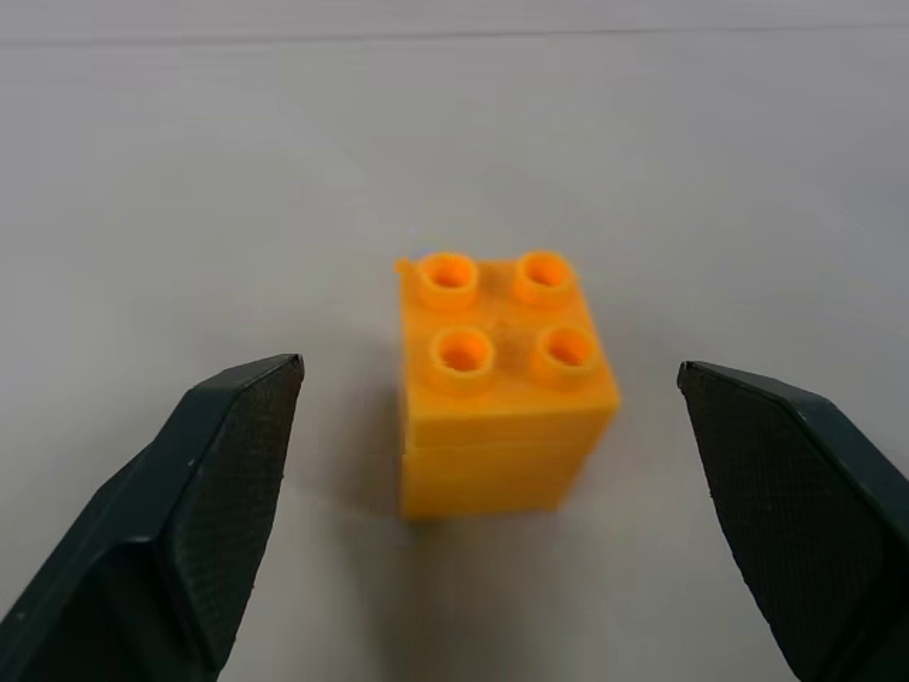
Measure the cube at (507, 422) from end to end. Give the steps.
Physical span ≈ 4.9 cm
Opposite edges: (504, 260), (510, 512)
Span in pixels = sqrt((510 - 504)^2 + (512 - 260)^2) = 252 px
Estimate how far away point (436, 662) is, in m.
0.093
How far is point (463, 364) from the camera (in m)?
0.093
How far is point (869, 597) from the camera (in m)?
0.058
